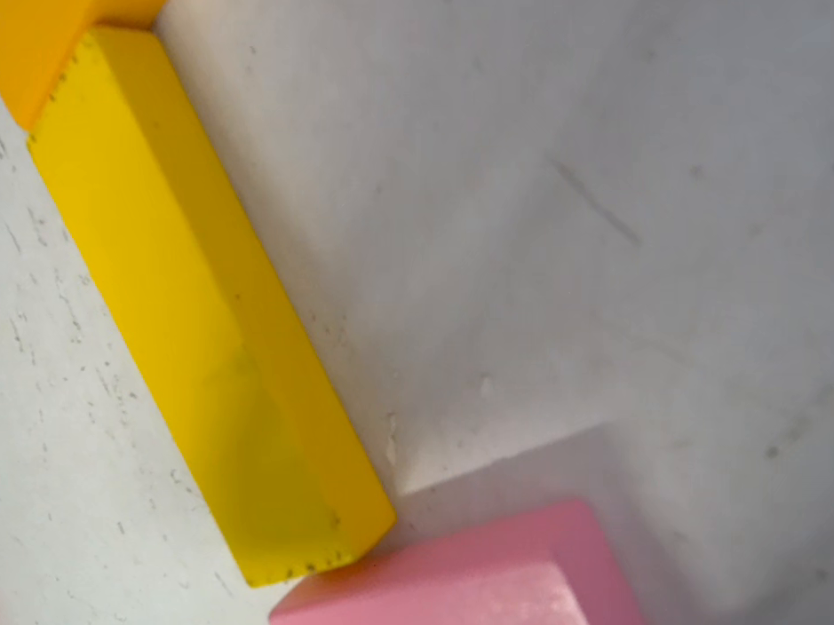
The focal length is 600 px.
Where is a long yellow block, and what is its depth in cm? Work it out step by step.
Location: (119, 146)
Opposite edges: (73, 55), (330, 567)
Size in pixels = √((330 − 73)² + (567 − 55)²) = 573 px
Real size ≈ 8.9 cm
Depth = focal length × real size ÷ size in pixels = 600 × 8.9 ÷ 573 = 9.3 cm
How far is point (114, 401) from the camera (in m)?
0.148
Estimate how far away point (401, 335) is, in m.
0.095
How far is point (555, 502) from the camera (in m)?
0.089
